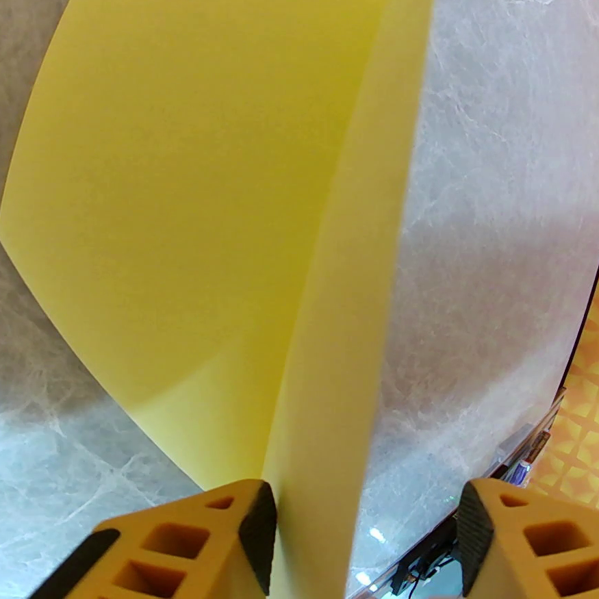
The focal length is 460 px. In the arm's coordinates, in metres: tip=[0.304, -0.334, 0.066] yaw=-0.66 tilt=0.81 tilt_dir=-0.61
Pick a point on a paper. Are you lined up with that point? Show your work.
Paper: pixel (183, 186)
Going straight down, the gripper lands at: (193, 370)
Error right in the image ≈ 0.005 m (measured parallel to the ground, though from here the point appears left of the landing spot)
Error up in the image ≈ 0.053 m
Image right, in the arm's axes = (cos(yaw), sin(yaw)) = (cos(-0.66), sin(-0.66)) = (0.790, -0.613)
Image up, in the arm's axes = (-sin(yaw), cos(yaw)) = (0.613, 0.790)
Move = error right × image right + error up × image up = 0.005 × (0.790, -0.613) + 0.053 × (0.613, 0.790) = (0.036, 0.039) m
Goal = tip + move = (0.304, -0.334) + (0.036, 0.039) = (0.340, -0.295) m
Length of the move = √(0.036² + 0.039²) = 0.053 m
Lined up (within 0.02 m)? 0.053 ≥ 0.02, so no
